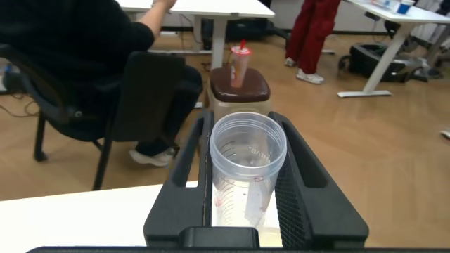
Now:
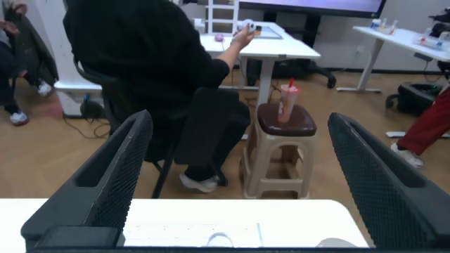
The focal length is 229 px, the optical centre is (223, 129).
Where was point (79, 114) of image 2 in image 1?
[3, 89]
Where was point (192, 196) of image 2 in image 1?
[145, 172]
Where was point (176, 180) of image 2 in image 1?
[125, 157]
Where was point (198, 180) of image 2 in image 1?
[151, 154]
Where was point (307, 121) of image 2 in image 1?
[262, 85]
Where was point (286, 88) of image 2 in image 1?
[237, 50]
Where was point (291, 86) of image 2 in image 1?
[242, 48]
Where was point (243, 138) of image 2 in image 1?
[197, 106]
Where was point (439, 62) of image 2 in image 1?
[385, 22]
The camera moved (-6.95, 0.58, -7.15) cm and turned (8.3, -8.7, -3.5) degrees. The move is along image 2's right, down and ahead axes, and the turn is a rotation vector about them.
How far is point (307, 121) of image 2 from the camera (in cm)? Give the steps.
Match in image 1: (262, 85)
Lens distortion: small
Without the rotation = (262, 85) rotated by (-8.3, 8.7, 3.5) degrees = (300, 121)
Disparity in x = 300 - 307 = -7 px, too small to triangulate
Estimated depth ≈ 117.1 cm
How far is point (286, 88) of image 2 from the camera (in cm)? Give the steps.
Match in image 1: (237, 50)
Lens distortion: small
Without the rotation = (237, 50) rotated by (-8.3, 8.7, 3.5) degrees = (275, 86)
Disparity in x = 275 - 286 = -11 px
Pixels from centre = 275 - 223 = 52 px
Depth = (focal length × move right - pixels from centre × move ahead) / disparity = (229 × (-6.95) - 52 × (-7.15)) / (-11) = (-1591.55 - (-371.8)) / (-11) = -1219.75 / (-11) = 110.9 cm
